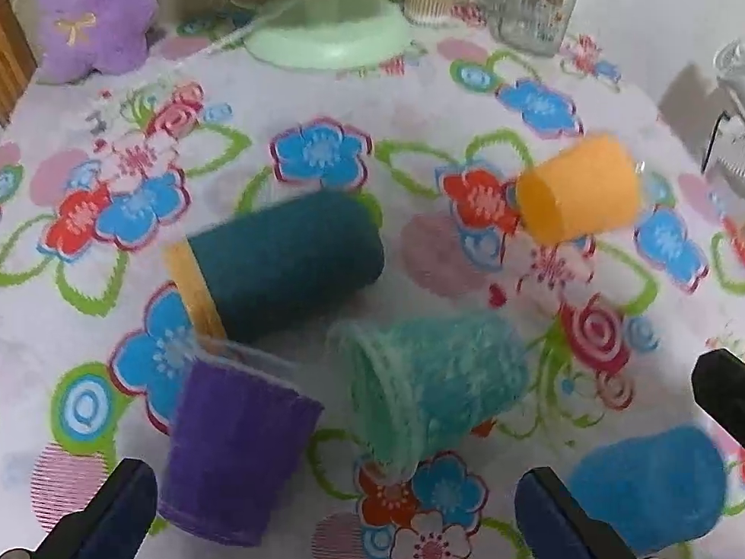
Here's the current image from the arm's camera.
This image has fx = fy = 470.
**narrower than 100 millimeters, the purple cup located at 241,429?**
yes

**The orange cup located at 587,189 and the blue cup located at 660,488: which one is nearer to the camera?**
blue cup

